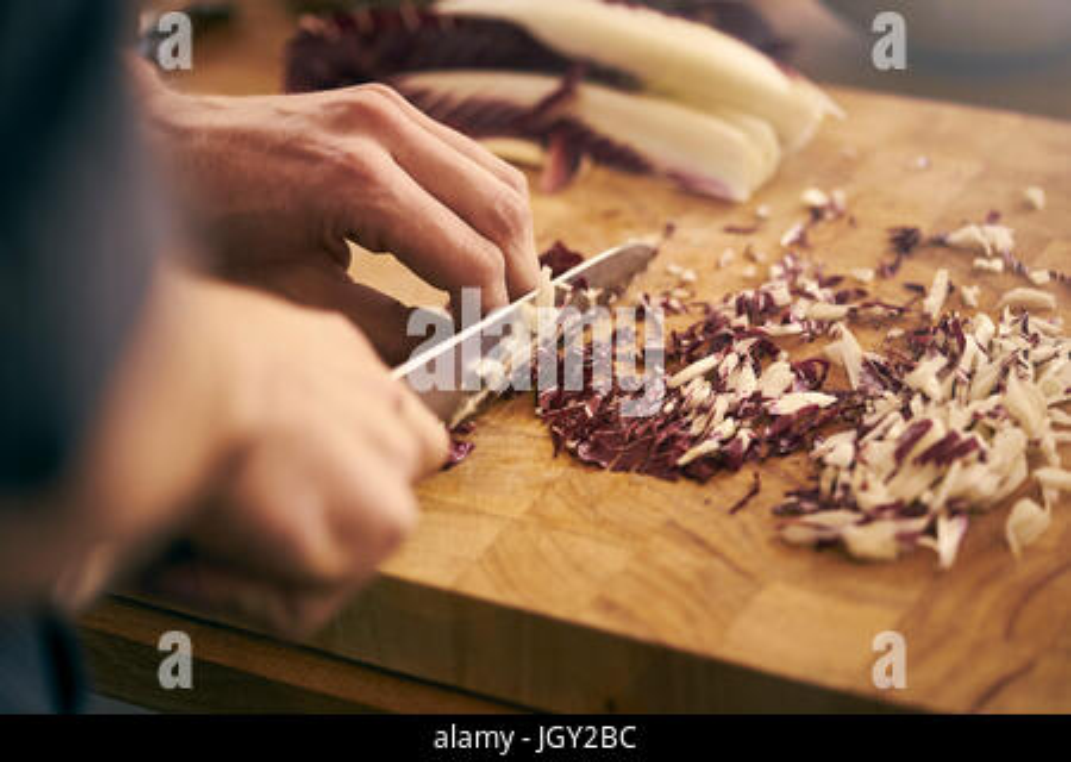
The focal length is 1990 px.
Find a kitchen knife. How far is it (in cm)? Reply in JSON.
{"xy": [496, 322], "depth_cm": 94.0}
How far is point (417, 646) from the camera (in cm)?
86.1
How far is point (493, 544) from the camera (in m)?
0.866
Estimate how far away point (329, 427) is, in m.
0.701
